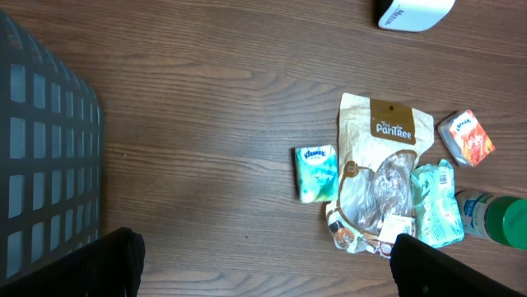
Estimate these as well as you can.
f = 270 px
(1) In the wrist view, how should the gripper be shifted to sit in line with the white barcode scanner at (410, 16)? (in millimeters)
Solution: right 209, up 76
(2) Quick sanity check: is the green-lidded jar at (492, 213) closer than 650 millimeters to the end effector tips? (Y/N)
Solution: Y
(3) How far left or right of the fingertips is the teal packet at (440, 231)? (in millimeters)
Solution: right 256
(4) How far in front of the end effector tip, along its axis, is the white barcode scanner at (410, 16)? (in millimeters) Digits only.
Solution: 356
(5) camera to the teal packet at (440, 231) distance pls
(in millimeters) Digits only.
Solution: 387
